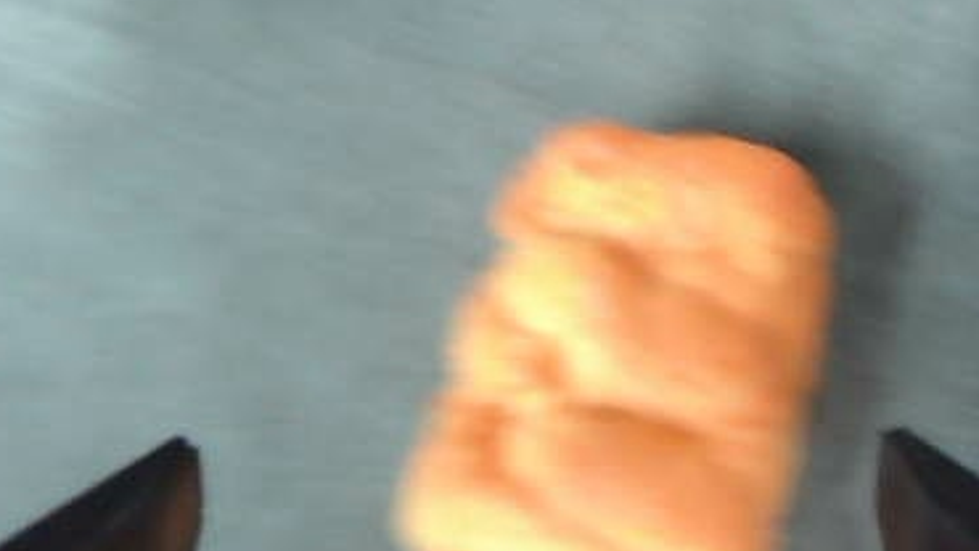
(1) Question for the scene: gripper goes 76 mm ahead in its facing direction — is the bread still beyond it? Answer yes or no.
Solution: no
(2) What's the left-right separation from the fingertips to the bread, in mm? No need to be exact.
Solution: Approximately 9 mm right.
